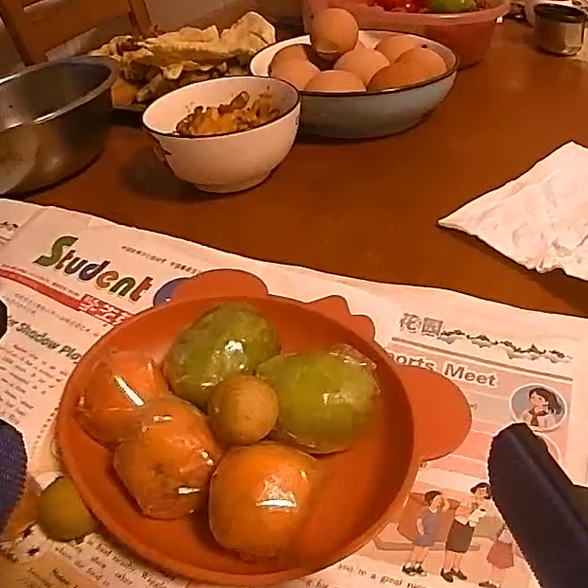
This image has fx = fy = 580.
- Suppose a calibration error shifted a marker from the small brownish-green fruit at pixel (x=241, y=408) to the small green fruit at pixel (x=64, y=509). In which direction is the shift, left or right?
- Left.
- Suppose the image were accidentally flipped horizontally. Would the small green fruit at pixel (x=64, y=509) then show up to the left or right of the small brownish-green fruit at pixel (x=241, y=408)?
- Right.
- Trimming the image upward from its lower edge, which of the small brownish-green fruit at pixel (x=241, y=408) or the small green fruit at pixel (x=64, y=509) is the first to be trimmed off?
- The small green fruit.
